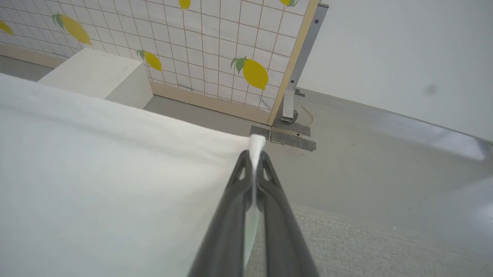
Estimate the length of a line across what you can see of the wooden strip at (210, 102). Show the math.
Actual span ~ 45.6 cm
Endpoints: (151, 87), (268, 118)
Span in pixels = sqrt((268 - 151)**2 + (118 - 87)**2) = 121 px
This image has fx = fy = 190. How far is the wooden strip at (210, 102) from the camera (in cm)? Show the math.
Distance = focal length * actual span / span in pixels = 190 * 45.6 / 121 = 71.6 cm
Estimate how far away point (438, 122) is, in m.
0.744
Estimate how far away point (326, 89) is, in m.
0.741
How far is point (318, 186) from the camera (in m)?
0.602
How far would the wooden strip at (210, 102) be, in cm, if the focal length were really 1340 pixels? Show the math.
Distance = focal length * actual span / span in pixels = 1340 * 45.6 / 121 = 505.0 cm
